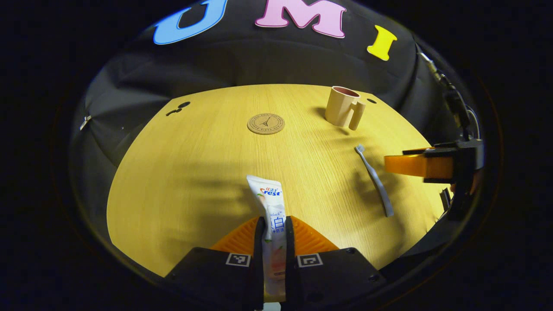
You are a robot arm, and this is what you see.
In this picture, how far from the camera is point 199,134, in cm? 29.1 cm
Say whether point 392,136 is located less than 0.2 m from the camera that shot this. Nope
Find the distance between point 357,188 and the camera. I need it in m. 0.210 m
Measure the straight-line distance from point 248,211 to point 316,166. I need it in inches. 5.6 in
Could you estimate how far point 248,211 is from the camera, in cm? 18.3 cm
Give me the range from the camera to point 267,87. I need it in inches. 19.0 in
